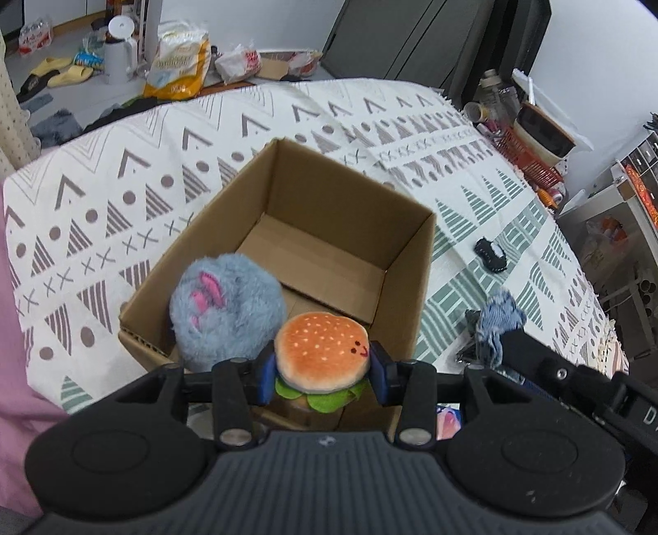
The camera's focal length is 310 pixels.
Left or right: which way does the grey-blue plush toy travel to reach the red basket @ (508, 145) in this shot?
right

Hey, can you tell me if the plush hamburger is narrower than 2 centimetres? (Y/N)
N

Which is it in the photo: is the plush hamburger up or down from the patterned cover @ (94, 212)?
down

